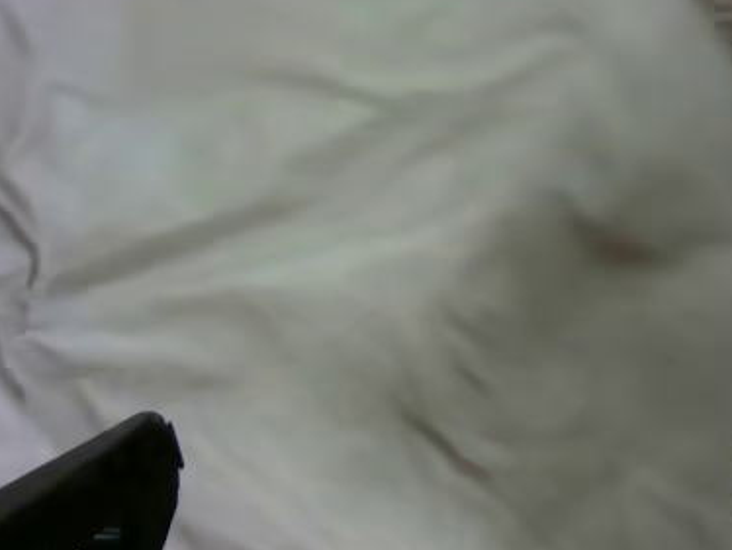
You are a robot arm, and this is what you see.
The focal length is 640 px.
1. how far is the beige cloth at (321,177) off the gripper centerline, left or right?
5.3 centimetres to the left.
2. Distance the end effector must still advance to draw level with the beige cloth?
Roughly 15.6 centimetres.
